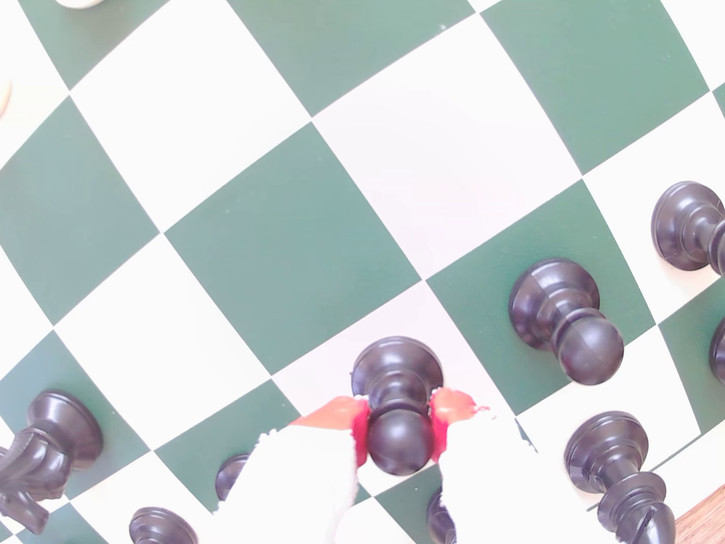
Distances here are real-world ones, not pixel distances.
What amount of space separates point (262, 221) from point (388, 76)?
0.036 metres

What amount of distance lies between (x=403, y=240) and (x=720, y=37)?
8.2 centimetres

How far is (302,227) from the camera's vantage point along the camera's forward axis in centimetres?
11.5

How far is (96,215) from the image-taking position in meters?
0.115

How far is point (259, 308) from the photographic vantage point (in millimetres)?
120

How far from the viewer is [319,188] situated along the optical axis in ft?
0.371

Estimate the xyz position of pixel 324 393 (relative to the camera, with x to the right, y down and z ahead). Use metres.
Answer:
(-0.008, 0.025, 0.125)

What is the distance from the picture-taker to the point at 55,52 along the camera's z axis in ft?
0.347

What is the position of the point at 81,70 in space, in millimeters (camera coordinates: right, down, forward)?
(-57, -41, 107)

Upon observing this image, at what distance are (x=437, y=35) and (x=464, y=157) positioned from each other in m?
0.023

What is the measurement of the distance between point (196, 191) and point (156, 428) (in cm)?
5.4

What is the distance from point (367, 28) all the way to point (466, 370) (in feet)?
0.227

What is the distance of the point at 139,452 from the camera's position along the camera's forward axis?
131mm

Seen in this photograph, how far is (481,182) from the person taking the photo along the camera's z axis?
11.2cm

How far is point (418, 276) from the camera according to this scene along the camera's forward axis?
0.117m

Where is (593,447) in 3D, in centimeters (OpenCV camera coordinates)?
(4.9, 3.7, 12.0)

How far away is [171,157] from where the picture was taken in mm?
112
